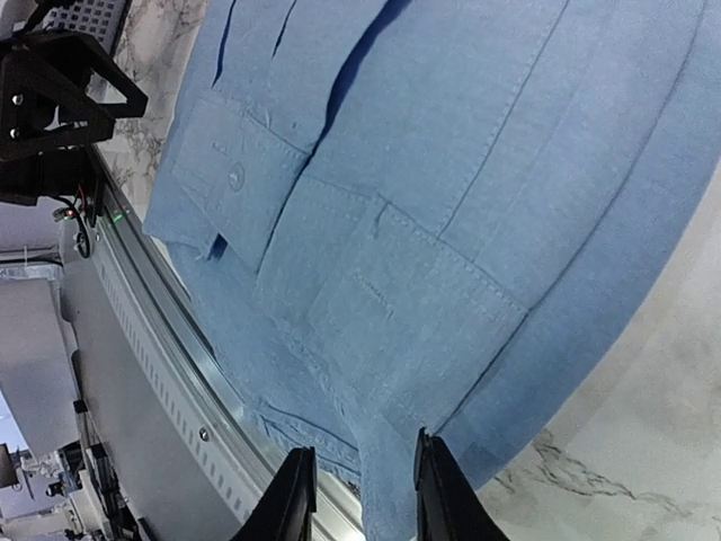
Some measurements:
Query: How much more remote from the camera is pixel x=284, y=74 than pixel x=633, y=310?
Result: 6.2 cm
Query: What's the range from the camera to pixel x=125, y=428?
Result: 40.0 cm
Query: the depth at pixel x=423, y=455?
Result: 8.5 cm
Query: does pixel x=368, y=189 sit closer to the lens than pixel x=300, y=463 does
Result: No
